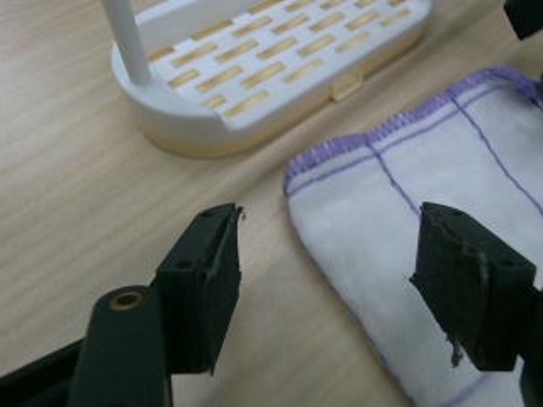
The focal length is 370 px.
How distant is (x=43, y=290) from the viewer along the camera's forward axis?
0.125m

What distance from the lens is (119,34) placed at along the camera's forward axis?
11.5 cm

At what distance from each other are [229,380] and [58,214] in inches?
3.32

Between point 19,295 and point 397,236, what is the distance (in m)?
0.130

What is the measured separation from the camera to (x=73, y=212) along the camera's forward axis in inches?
5.43

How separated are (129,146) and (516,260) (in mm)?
139

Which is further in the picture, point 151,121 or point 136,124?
point 136,124

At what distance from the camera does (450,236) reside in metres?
0.079

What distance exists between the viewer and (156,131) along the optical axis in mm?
142

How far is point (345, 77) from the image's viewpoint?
163mm

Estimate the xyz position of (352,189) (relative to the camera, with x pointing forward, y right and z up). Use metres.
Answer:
(0.145, 0.032, 0.006)

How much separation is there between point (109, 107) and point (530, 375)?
167 mm

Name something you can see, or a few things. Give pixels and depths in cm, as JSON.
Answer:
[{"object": "rack", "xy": [280, 68], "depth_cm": 15.9}]

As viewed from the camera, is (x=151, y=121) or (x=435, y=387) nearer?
(x=435, y=387)

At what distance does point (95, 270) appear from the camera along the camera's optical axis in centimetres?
12.9

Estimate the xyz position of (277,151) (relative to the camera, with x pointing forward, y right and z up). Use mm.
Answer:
(154, 3, 21)

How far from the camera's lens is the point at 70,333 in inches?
4.69

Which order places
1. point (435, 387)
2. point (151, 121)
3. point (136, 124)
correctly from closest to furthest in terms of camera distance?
point (435, 387)
point (151, 121)
point (136, 124)
